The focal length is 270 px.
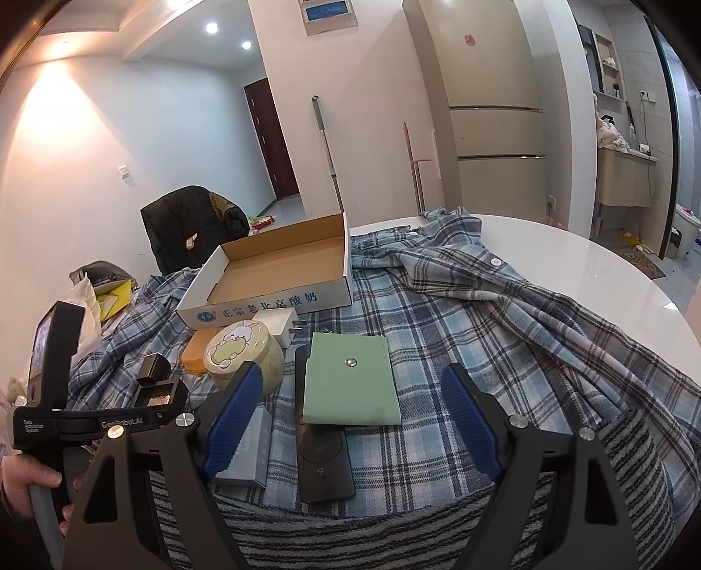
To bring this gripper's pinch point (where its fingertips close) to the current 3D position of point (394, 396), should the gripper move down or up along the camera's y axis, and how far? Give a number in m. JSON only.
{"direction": "down", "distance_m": 0.041}

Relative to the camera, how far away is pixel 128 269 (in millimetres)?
1474

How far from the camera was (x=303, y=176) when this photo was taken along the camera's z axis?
164.8 centimetres

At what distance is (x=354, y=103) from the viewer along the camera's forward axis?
1355 millimetres

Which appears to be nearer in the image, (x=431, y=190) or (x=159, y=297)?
(x=159, y=297)

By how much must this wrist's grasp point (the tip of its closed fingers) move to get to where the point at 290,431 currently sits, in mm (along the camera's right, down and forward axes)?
(-48, 73, 60)

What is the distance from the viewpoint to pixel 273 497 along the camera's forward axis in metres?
0.14

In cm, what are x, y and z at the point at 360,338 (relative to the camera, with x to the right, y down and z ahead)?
(1.1, 4.2, 24.7)

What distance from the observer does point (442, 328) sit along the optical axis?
0.24 metres

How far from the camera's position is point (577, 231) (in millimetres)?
1233

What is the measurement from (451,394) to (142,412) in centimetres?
20.7

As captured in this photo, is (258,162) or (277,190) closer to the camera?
(258,162)

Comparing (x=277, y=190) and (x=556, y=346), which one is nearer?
(x=556, y=346)

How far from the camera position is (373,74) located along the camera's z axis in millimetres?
1233

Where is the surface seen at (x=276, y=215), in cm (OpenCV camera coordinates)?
(-102.4, -109.3, 360.4)

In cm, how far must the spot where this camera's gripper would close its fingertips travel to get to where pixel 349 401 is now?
6.9

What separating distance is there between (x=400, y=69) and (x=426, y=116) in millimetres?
354

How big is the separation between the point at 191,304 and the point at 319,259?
8.13 inches

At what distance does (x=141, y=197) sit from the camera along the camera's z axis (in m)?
1.59

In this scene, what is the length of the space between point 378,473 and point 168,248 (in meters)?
1.65

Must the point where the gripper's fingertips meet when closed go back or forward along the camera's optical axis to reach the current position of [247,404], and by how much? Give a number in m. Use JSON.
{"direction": "back", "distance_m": 0.038}

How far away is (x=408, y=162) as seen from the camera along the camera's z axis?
5.026ft

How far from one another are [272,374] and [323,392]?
5.9 cm

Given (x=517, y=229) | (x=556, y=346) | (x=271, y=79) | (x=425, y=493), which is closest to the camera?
(x=425, y=493)

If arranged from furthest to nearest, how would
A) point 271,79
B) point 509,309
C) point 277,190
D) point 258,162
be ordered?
point 277,190
point 258,162
point 271,79
point 509,309

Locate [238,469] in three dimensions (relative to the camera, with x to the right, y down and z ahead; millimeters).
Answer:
(-77, 123, 147)

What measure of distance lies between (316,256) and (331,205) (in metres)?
1.44
